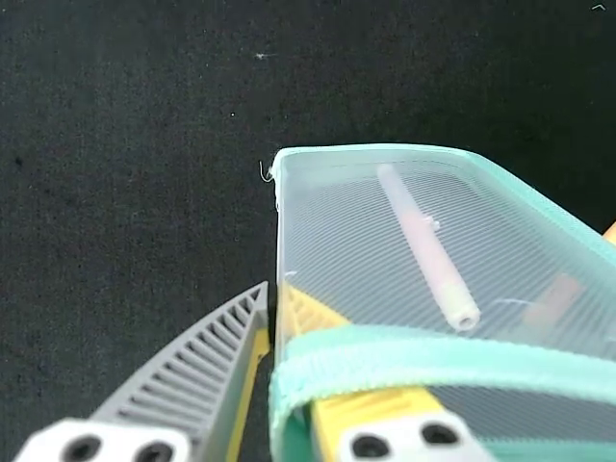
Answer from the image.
Prompt: How far away does the spot at pixel 306,47 sit from the point where this was shot?
Response: 10.6 inches

Prompt: Depth estimate for the spot at pixel 155,38, please.
Response: 10.6 inches

Prompt: What's the distance to the spot at pixel 347,115 from the camera position?
Response: 10.6 inches

